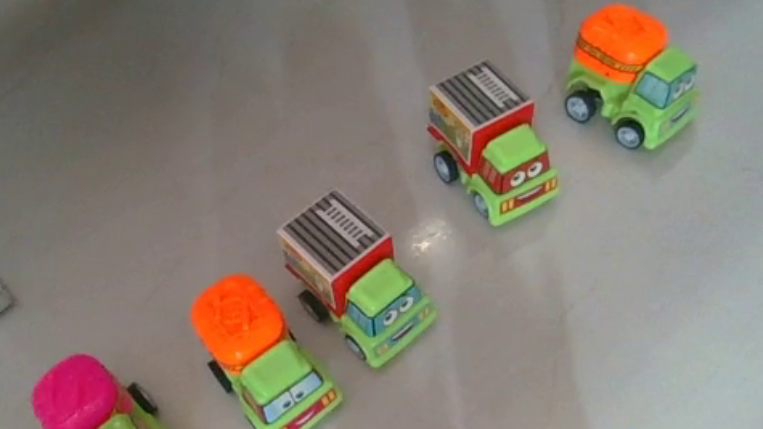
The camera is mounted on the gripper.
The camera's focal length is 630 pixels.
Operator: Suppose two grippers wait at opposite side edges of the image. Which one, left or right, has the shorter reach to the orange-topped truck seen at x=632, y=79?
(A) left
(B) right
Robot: (B)
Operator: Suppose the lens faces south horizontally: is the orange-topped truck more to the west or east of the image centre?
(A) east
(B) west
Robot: (B)
